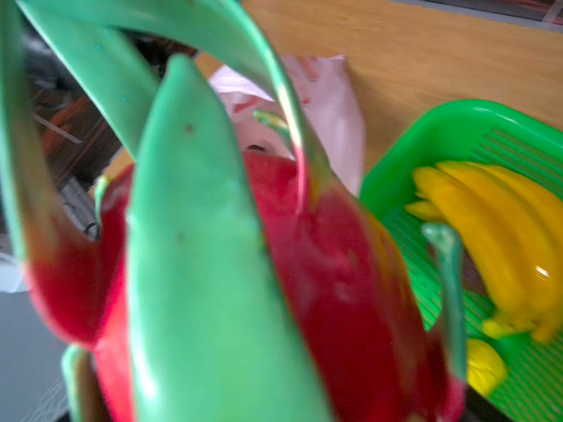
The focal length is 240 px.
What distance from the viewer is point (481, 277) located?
0.25 metres

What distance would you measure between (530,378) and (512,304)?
0.11 meters

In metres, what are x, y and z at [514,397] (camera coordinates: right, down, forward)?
(0.250, 0.188, 0.260)

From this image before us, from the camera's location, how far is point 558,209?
9.52 inches

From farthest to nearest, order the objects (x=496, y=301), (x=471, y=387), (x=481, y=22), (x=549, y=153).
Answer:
(x=481, y=22)
(x=549, y=153)
(x=496, y=301)
(x=471, y=387)

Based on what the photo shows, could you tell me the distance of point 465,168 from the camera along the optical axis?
289 millimetres

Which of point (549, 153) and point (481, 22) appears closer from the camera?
point (549, 153)

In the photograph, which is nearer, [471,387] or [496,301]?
[471,387]

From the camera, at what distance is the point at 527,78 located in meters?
0.37

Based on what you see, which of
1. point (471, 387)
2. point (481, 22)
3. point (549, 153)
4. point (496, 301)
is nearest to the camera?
point (471, 387)

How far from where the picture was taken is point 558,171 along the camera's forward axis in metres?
0.25

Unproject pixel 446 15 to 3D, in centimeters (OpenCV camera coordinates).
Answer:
(30.9, -34.5, 44.4)

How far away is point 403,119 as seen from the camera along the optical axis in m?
0.40

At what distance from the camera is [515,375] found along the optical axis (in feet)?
0.87

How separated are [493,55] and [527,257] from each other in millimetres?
352

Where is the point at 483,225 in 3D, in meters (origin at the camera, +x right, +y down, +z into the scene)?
(0.205, 0.014, 0.243)

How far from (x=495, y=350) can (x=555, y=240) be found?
0.13m

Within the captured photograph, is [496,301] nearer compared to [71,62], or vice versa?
[71,62]

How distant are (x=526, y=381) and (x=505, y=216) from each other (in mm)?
172

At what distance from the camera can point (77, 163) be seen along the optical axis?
0.58 meters

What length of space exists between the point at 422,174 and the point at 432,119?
6.3 cm

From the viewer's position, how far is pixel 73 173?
59.0 cm

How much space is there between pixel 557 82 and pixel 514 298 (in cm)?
35.4
